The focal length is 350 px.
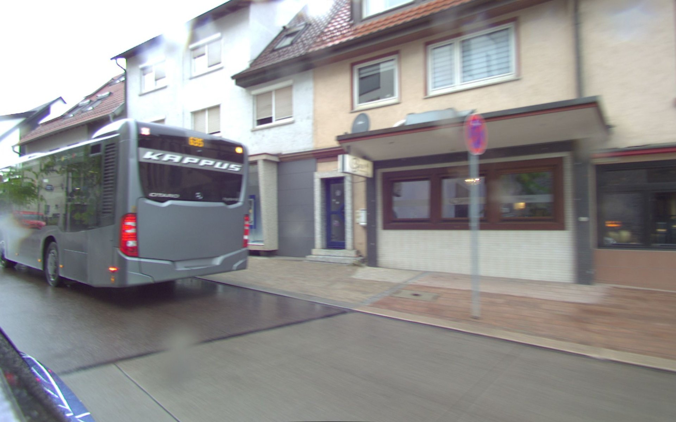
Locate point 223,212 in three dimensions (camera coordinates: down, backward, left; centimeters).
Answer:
(6, -681, 212)

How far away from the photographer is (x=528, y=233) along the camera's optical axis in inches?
290

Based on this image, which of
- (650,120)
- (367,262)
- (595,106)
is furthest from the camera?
(367,262)

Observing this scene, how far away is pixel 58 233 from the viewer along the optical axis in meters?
6.93

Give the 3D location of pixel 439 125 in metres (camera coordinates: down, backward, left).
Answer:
(-1.62, -6.89, -2.09)

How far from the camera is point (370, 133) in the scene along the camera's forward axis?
26.2 feet

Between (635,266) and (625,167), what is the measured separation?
6.08 feet

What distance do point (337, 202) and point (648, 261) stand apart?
7693 mm

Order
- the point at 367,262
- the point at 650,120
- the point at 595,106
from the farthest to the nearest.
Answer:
1. the point at 367,262
2. the point at 650,120
3. the point at 595,106

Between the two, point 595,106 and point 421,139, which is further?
point 421,139

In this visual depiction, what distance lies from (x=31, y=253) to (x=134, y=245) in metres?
4.76

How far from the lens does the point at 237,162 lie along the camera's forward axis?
23.3 ft

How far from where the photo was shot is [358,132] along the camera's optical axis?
25.8ft

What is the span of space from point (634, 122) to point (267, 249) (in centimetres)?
950

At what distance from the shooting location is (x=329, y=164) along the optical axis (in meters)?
10.6

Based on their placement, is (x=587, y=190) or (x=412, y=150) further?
(x=412, y=150)

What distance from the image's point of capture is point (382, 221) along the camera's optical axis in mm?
9122

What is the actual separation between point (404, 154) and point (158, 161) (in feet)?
17.8

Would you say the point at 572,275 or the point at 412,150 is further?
the point at 412,150

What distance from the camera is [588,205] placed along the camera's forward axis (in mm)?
6775

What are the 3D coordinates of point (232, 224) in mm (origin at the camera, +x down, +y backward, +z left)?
(280, -6997, 1989)

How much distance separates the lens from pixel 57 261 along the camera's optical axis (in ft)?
22.8

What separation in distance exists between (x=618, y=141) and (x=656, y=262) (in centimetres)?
231
